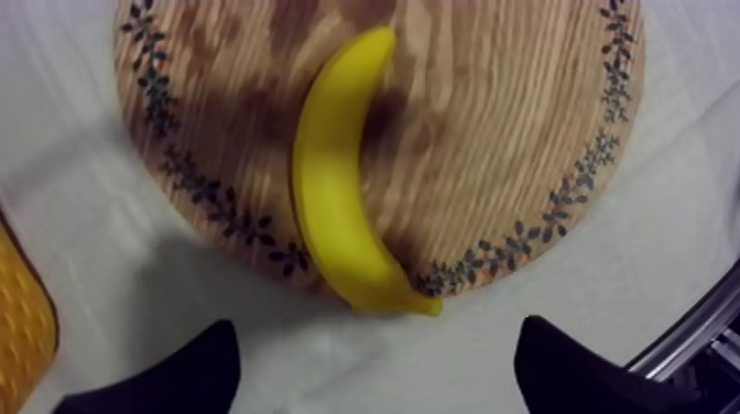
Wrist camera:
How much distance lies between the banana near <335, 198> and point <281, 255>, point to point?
Approx. 2.2in.

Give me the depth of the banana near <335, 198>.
Approx. 8.3in.

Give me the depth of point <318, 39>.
Approx. 8.6in.

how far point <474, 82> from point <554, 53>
Approx. 2.2in.

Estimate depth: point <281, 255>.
Approx. 9.5in.

